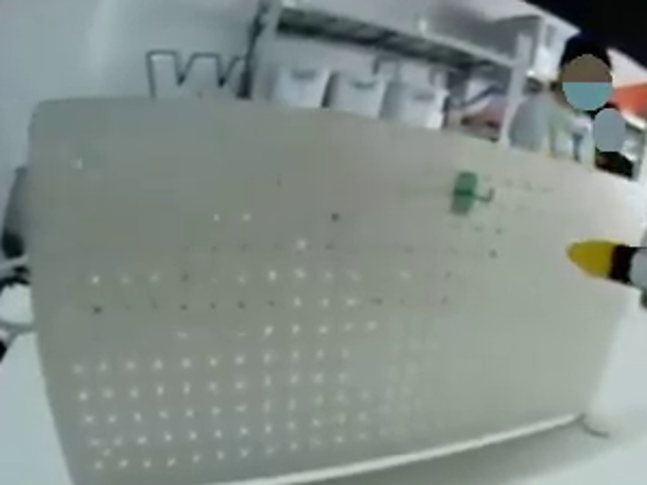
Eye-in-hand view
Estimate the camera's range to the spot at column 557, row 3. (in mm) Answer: Roughly 2872mm
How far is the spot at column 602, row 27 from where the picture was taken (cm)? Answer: Roughly 299.7cm
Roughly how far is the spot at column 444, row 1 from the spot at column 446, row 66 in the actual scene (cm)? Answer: Roughly 49.5cm
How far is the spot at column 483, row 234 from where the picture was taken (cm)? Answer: Roughly 45.1cm
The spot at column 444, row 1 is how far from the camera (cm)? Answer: Roughly 286.8cm
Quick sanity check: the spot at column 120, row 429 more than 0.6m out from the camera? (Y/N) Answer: N
